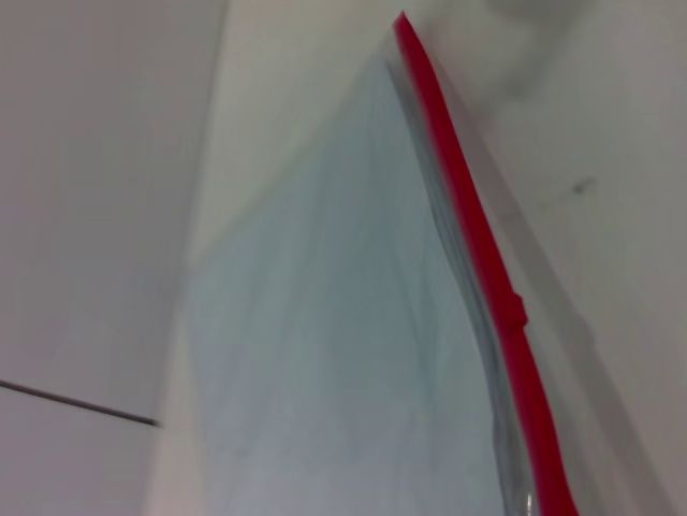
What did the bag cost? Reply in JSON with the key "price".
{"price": "can't tell from the photo"}
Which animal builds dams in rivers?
The beaver
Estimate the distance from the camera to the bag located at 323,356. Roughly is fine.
319 millimeters
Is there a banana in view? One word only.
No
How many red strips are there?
There is one red strip.
